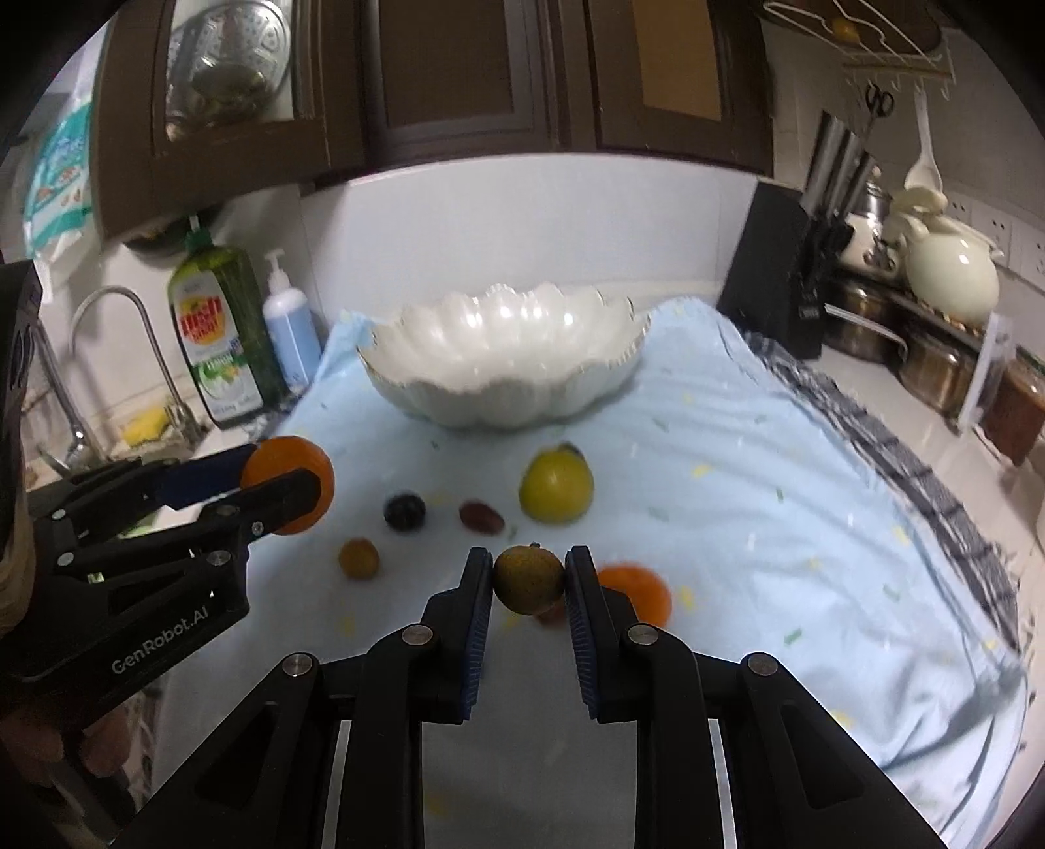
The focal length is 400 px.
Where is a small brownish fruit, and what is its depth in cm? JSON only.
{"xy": [528, 580], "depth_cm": 11.1}
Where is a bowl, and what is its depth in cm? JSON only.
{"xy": [503, 356], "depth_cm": 46.1}
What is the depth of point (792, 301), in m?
0.400
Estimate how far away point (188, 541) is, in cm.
8.0
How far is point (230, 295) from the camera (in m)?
0.333
